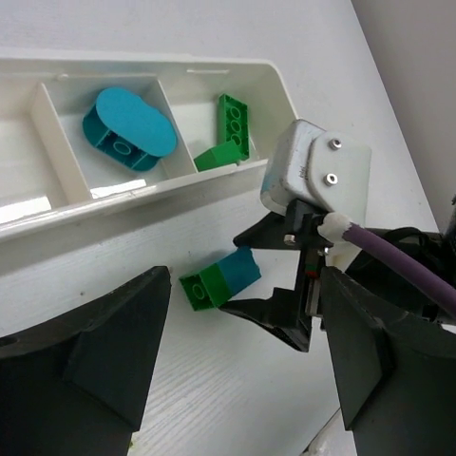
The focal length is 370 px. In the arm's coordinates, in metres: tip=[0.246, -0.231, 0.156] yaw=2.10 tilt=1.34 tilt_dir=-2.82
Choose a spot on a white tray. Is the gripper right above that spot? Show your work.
White tray: pixel (30, 173)
Spot straight below the gripper: (111, 318)
Offset right in the image ≈ -0.070 m
Offset up in the image ≈ 0.087 m
Image right, in the arm's axes = (cos(yaw), sin(yaw)) = (cos(2.10), sin(2.10)) = (-0.505, 0.863)
Image up, in the arm's axes = (-sin(yaw), cos(yaw)) = (-0.863, -0.505)
Move = offset right · image right + offset up · image up = -0.070 · (-0.505, 0.863) + 0.087 · (-0.863, -0.505) = (-0.040, -0.104) m
New position = tip + move = (0.246, -0.231) + (-0.040, -0.104) = (0.206, -0.335) m
Distance to move = √((-0.040)² + (-0.104)²) = 0.111 m
Lined up (within 0.02 m)? 0.111 ≥ 0.02, so no
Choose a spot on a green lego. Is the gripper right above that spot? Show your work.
Green lego: pixel (231, 109)
Spot straight below the gripper: (111, 318)
Offset right in the image ≈ 0.084 m
Offset up in the image ≈ 0.214 m
Image right, in the arm's axes = (cos(yaw), sin(yaw)) = (cos(2.10), sin(2.10)) = (-0.505, 0.863)
Image up, in the arm's axes = (-sin(yaw), cos(yaw)) = (-0.863, -0.505)
Move = offset right · image right + offset up · image up = 0.084 · (-0.505, 0.863) + 0.214 · (-0.863, -0.505) = (-0.227, -0.036) m
New position = tip + move = (0.246, -0.231) + (-0.227, -0.036) = (0.019, -0.267) m
Distance to move = √((-0.227)² + (-0.036)²) = 0.230 m
Lined up (within 0.02 m)? 0.230 ≥ 0.02, so no
